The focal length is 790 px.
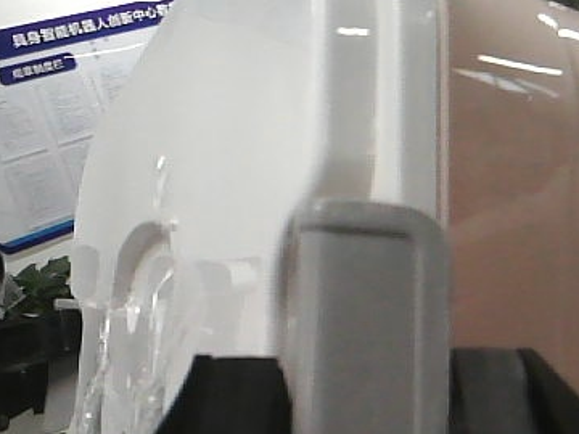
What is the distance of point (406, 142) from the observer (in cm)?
12.0

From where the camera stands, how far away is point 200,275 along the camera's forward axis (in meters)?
0.17

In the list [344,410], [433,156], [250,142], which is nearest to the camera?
[344,410]

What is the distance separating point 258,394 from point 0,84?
12.198 feet

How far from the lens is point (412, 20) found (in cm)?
12.7

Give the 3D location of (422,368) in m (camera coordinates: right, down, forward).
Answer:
(0.016, 0.018, 0.094)

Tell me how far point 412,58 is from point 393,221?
41 mm

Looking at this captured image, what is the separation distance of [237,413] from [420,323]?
0.078ft

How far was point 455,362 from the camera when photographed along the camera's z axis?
101mm

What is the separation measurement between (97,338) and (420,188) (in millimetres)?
168

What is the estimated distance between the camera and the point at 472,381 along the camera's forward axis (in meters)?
0.10

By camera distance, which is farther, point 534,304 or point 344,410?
point 534,304

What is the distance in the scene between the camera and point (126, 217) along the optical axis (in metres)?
0.24

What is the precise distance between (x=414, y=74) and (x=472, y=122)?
0.127 ft

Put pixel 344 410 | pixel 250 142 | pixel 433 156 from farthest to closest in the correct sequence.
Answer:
pixel 250 142, pixel 433 156, pixel 344 410

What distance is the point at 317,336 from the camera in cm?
9.5

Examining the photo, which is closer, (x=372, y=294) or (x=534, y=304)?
(x=372, y=294)

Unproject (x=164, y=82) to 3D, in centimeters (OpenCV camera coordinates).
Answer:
(-3.4, -3.7, 22.3)

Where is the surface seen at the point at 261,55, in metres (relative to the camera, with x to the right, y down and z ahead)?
(-0.005, -0.032, 0.157)

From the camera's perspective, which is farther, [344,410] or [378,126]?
[378,126]

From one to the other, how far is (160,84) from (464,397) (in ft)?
0.51

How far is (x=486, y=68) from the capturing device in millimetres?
161

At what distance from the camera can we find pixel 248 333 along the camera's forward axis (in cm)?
14.0
